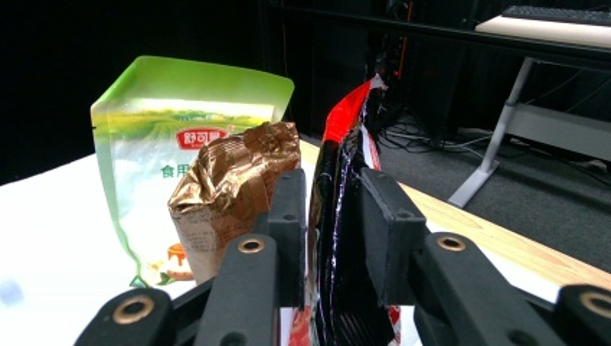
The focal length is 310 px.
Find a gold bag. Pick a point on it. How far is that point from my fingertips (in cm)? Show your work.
Where the fingertips would meet: at (329, 197), depth ≈ 11.2 cm
Gold bag: at (235, 191), depth ≈ 17.1 cm
Forward = object depth - fingertip depth = 17.1 - 11.2 = 5.9 cm
Right of the fingertips ≈ -4.7 cm
Down from the fingertips ≈ 0.1 cm
Total distance = √(forward² + right² + down²) = √(5.9² + (-4.7)² + 0.1²) = 7.5 cm
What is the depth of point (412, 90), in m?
1.928
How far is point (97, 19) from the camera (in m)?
1.000
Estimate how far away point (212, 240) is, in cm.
17.7
